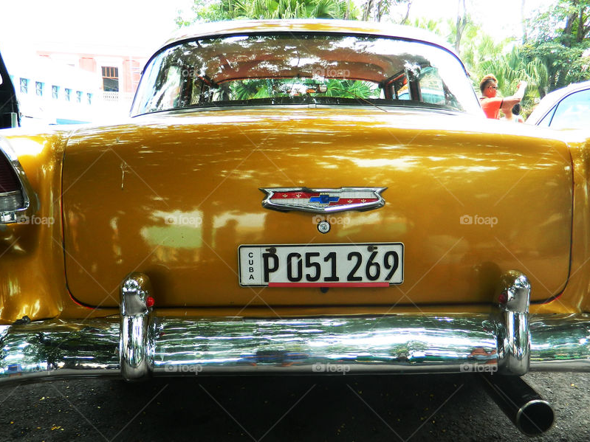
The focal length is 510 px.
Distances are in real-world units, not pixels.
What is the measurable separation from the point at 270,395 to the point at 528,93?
754 inches

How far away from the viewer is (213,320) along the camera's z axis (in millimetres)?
1697

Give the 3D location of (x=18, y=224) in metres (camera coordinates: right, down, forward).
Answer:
(-0.93, 0.01, 1.76)

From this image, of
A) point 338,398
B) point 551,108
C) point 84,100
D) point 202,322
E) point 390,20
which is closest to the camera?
point 202,322

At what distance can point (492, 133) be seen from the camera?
5.91 feet

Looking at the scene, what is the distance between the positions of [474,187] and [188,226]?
38.7 inches

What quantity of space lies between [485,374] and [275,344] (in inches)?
27.1

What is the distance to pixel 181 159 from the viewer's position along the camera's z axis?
5.75 ft

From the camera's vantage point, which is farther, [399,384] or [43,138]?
[399,384]

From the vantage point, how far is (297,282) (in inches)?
69.2

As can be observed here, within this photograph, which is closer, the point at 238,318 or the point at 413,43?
the point at 238,318

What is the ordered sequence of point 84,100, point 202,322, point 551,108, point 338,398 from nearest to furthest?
point 202,322, point 338,398, point 551,108, point 84,100

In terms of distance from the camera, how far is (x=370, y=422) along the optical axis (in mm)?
2211

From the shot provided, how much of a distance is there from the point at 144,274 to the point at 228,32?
5.11ft

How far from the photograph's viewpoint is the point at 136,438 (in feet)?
7.00

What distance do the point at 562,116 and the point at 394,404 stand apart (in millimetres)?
3742

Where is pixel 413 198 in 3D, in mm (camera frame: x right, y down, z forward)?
(403, -77, 1708)

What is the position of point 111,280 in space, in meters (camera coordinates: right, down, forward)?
(-0.64, 0.21, 1.81)

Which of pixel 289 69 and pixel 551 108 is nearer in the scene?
pixel 289 69

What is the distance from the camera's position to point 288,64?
267 centimetres

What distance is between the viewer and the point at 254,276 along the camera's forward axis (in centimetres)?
176

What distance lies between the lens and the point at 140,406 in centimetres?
244

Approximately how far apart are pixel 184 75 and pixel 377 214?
5.20 feet
